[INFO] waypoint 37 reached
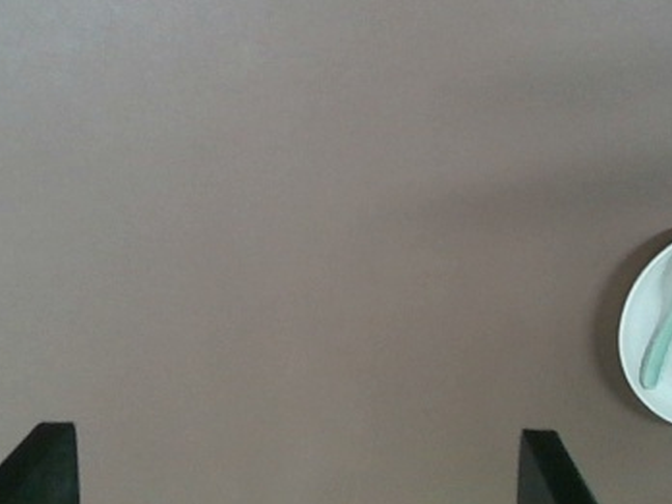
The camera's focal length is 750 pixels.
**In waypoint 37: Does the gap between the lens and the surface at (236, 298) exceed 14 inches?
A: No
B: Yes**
B

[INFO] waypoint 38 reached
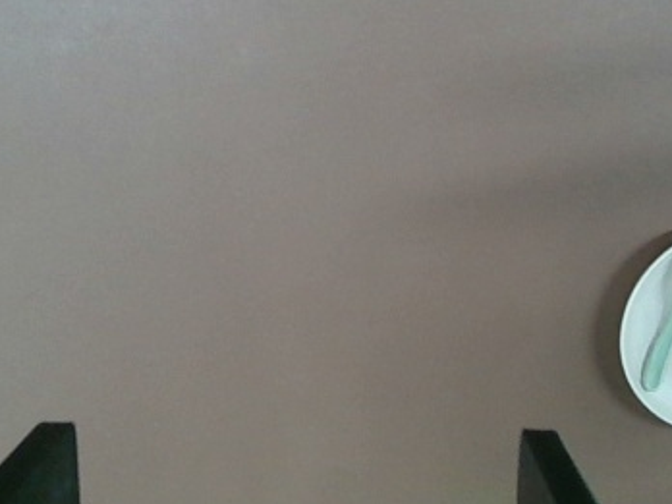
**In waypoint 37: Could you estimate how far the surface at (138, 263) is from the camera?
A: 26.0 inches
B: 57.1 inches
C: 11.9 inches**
A

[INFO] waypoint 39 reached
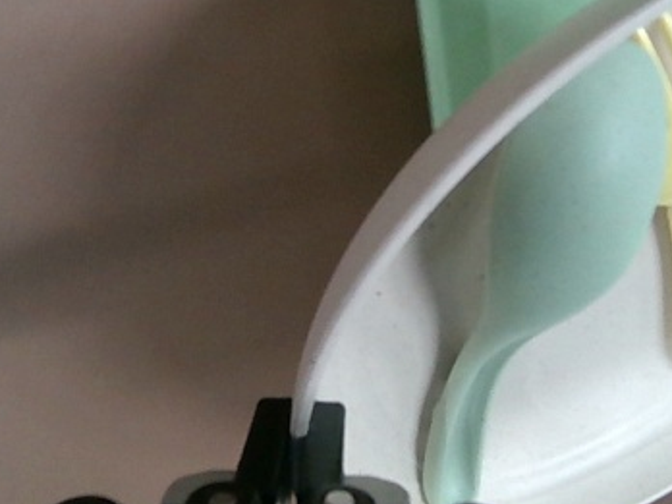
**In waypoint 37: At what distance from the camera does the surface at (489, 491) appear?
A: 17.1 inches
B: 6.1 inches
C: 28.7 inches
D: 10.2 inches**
C

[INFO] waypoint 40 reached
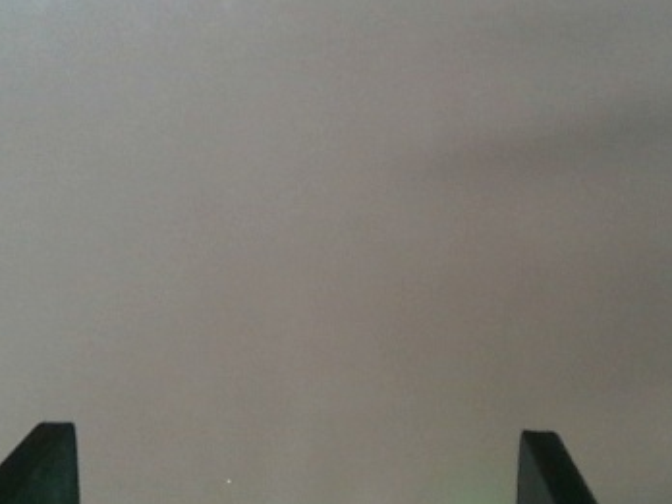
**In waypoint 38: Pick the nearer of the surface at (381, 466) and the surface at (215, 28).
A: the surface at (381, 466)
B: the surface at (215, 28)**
B

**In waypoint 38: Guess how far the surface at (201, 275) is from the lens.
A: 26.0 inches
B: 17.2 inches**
A

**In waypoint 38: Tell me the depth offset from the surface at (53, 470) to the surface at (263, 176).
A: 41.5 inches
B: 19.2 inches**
B

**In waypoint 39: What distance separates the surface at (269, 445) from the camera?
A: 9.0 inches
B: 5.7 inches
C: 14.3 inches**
B

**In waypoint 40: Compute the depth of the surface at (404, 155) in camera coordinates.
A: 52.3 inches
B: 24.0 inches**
B

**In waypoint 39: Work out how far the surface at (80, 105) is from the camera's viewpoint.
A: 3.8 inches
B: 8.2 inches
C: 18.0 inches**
B

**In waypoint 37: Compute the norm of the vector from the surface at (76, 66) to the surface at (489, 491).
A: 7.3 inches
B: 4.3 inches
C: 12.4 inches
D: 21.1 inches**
D

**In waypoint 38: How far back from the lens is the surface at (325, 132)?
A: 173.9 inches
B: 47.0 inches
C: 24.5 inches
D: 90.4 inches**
C

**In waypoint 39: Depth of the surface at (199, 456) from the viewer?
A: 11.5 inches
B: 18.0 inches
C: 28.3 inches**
A

